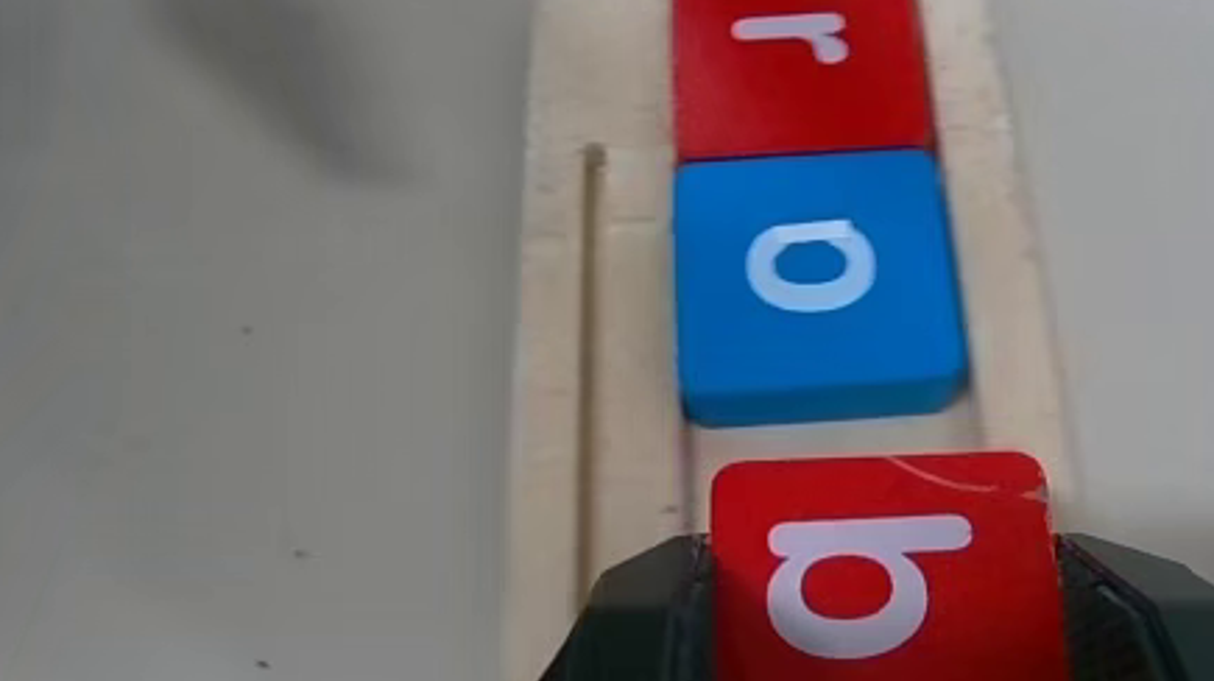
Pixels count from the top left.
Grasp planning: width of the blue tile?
31 millimetres

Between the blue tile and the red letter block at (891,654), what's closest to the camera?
The red letter block

